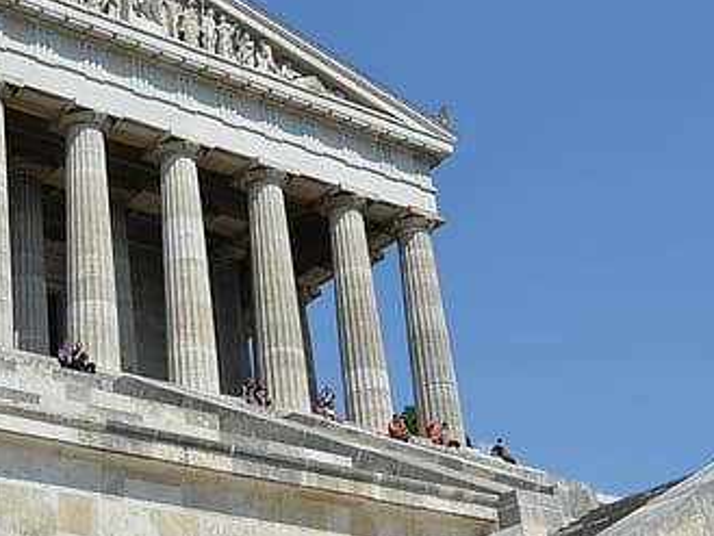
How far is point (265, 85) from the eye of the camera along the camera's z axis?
39.7 m

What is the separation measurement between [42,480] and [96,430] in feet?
2.45

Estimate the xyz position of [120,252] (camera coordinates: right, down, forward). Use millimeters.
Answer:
(-6652, -437, 40048)

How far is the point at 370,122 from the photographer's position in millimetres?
42391

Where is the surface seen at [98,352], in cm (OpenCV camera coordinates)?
(-586, 193, 3222)

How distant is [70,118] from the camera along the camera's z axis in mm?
35217

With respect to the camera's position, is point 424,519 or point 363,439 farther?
point 363,439

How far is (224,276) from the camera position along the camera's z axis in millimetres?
43802

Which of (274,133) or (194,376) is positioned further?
(274,133)

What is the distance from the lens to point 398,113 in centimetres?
4374

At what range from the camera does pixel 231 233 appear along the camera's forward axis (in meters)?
43.8

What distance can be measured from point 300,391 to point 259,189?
603cm

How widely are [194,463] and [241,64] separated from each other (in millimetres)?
26350

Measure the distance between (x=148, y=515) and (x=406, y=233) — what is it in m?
29.0

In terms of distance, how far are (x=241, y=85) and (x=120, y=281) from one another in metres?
6.35

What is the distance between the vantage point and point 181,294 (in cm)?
3497

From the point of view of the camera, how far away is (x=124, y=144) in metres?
38.0

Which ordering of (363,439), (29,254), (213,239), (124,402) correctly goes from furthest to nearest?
1. (213,239)
2. (29,254)
3. (363,439)
4. (124,402)

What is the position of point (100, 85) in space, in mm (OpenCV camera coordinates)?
(-6473, -4661, 35936)

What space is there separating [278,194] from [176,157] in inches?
138

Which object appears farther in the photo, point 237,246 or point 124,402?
point 237,246

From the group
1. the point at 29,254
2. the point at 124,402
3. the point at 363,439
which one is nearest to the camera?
the point at 124,402

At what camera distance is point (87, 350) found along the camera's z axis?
3208cm
